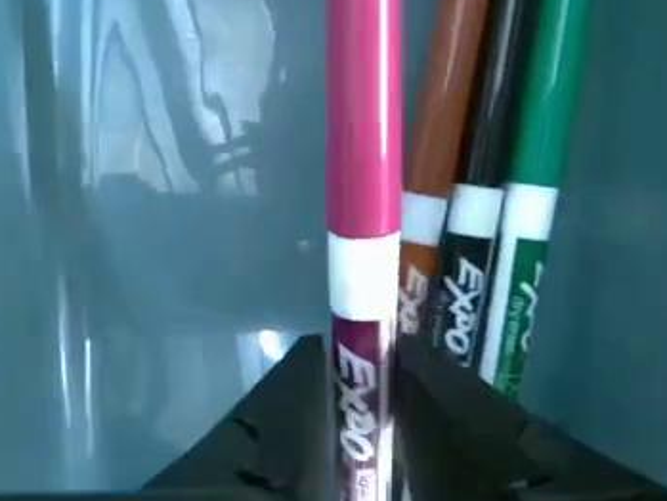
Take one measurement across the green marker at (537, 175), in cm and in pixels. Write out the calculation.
Actual span ≈ 1.1 cm
Opposite edges: (512, 171), (561, 180)
Apparent span = √((561 − 512)² + (180 − 171)²) = 50 px
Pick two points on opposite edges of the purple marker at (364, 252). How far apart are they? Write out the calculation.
Actual span ≈ 1.0 cm
Opposite edges: (329, 252), (398, 252)
Apparent span = 398 − 329 = 69 px
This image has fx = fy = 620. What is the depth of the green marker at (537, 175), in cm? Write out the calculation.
Distance = focal length × actual span / apparent span = 620 × 1.1 / 50 = 13.6 cm
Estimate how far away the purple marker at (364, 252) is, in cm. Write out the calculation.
Distance = focal length × actual span / apparent span = 620 × 1.0 / 69 = 9.0 cm
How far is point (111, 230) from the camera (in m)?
0.143
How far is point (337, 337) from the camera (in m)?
0.096
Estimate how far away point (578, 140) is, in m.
0.135
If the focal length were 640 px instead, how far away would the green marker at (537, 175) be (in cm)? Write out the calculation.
Distance = focal length × actual span / apparent span = 640 × 1.1 / 50 = 14.1 cm
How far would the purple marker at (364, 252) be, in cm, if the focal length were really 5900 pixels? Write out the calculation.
Distance = focal length × actual span / apparent span = 5900 × 1.0 / 69 = 85.5 cm
